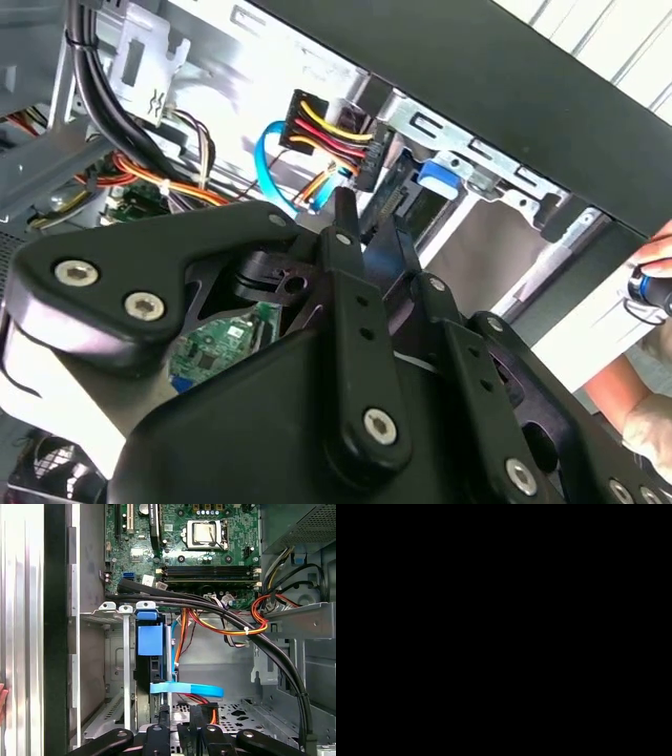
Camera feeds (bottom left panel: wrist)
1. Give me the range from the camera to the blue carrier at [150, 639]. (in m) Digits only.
0.182
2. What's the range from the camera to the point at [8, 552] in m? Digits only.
0.343
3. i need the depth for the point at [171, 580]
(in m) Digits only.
0.319
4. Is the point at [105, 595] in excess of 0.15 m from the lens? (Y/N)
Y
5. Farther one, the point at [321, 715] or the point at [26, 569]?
point at [26, 569]
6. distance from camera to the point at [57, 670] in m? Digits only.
0.165
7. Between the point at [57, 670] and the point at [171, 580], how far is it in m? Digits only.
0.211
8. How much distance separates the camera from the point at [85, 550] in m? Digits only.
0.242
